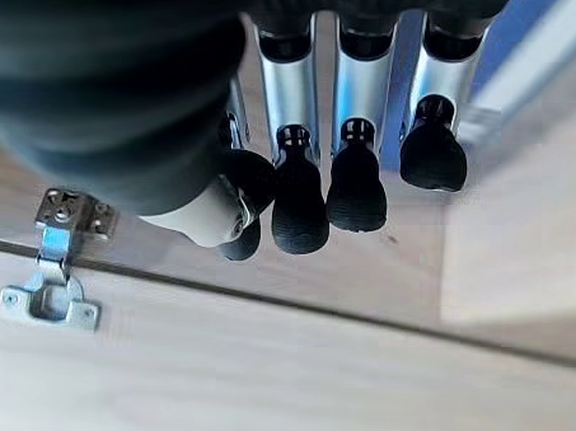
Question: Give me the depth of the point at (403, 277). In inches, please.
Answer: about 13.5 inches

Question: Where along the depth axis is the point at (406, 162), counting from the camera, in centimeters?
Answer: about 12.2 centimeters

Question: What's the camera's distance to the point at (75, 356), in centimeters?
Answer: about 29.3 centimeters

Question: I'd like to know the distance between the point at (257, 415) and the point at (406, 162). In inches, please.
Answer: about 10.1 inches

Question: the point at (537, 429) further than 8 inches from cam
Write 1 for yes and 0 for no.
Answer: 1

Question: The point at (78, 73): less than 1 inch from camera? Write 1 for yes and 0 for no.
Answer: 0

